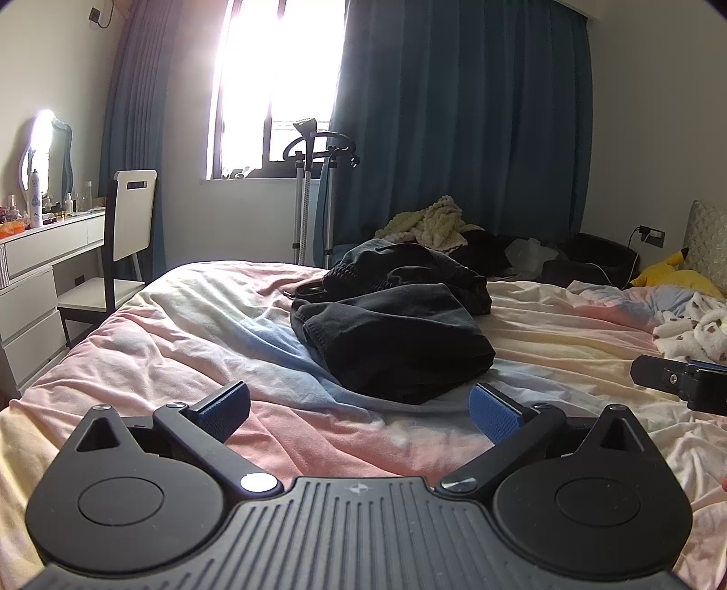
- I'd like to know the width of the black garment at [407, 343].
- About 215mm across.
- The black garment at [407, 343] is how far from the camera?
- Maybe 423mm.
